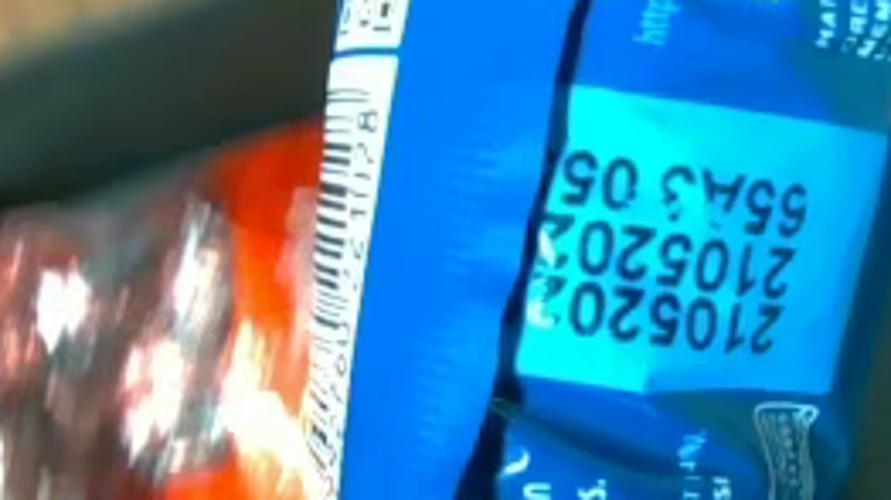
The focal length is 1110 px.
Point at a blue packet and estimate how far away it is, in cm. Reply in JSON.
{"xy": [641, 56], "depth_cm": 5.9}
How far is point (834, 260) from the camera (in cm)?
6.5
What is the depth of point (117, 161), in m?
0.232
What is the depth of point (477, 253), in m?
0.062
